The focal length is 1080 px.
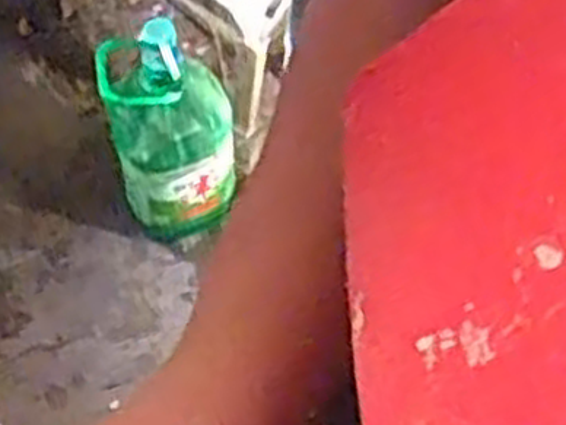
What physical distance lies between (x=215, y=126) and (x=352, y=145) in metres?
1.086

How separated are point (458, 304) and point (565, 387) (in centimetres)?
3.6

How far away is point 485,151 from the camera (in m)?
0.248

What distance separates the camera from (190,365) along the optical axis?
1.039 feet

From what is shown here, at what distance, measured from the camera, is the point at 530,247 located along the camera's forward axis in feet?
0.750

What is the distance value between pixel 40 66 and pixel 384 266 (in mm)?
1451

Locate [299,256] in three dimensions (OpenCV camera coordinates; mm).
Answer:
(5, 13, 332)

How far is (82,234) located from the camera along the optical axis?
1.585m

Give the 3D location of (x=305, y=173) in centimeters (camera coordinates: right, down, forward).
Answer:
(0.7, -1.2, 34.5)

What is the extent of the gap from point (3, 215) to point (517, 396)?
4.766ft

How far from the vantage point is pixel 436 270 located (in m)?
0.247

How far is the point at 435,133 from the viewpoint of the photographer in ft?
0.870

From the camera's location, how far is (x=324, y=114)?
1.154ft

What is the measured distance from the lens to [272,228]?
0.341 meters

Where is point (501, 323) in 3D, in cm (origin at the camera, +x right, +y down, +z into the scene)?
(4.4, 2.3, 22.7)

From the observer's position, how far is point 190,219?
4.991 feet

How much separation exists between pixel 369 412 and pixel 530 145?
0.069 metres

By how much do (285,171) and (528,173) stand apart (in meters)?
0.127
